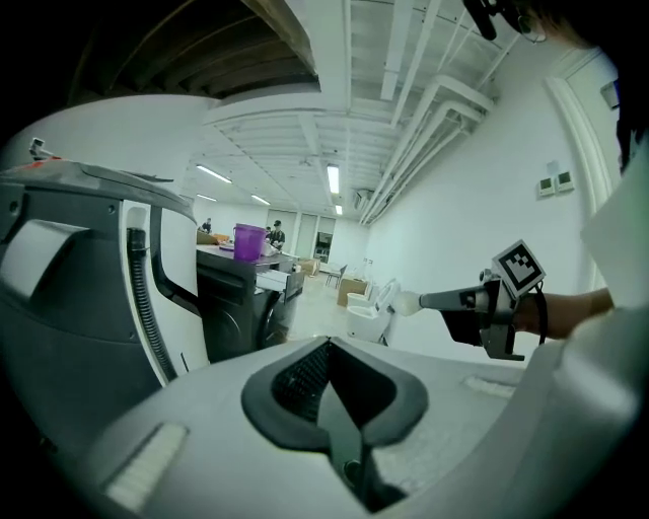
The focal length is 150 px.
Prompt: Who is nearer to the camera, the spot at [326, 146] or the spot at [364, 378]?
Response: spot at [364, 378]

Prompt: Tell me the distance between the camera and the spot at [440, 147]. I need it in m. Leave out the unit.
Response: 1.12

Prompt: What's the camera depth reading for the spot at [303, 135], in m? Leave out the unit.
Response: 1.95

